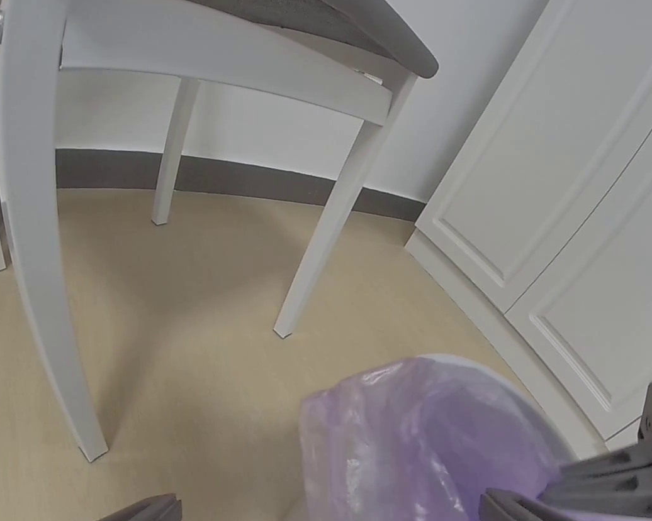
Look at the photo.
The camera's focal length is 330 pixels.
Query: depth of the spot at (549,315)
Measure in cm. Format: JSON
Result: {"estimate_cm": 68.4}
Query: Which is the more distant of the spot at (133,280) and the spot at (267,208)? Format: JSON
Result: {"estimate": "spot at (267,208)"}
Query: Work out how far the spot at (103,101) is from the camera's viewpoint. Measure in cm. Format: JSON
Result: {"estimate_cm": 59.3}
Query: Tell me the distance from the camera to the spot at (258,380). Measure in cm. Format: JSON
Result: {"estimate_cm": 43.6}
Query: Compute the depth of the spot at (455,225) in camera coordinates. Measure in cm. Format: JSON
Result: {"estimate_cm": 91.7}
